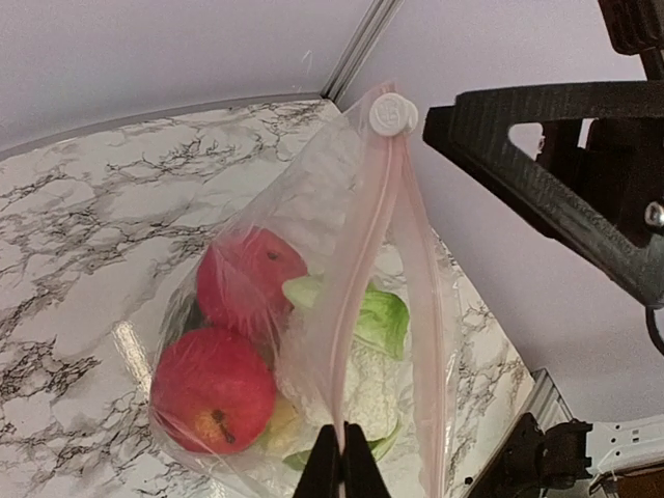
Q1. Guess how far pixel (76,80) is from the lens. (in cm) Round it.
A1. 35 centimetres

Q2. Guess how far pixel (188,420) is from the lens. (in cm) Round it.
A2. 16 centimetres

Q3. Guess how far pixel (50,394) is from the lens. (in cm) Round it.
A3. 25 centimetres

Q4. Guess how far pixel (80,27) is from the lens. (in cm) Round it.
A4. 29 centimetres

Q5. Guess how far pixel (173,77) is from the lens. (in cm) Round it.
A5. 46 centimetres

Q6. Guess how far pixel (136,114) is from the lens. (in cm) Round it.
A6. 46 centimetres

